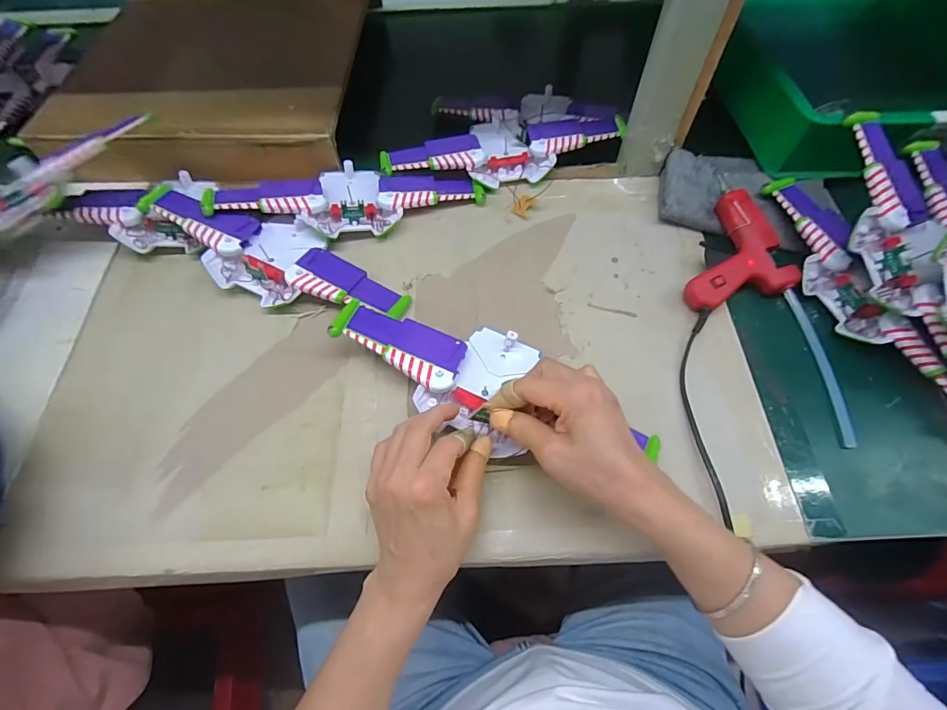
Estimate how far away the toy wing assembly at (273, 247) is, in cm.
45.1
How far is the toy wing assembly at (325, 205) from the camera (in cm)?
49.3
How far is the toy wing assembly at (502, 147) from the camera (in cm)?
53.5
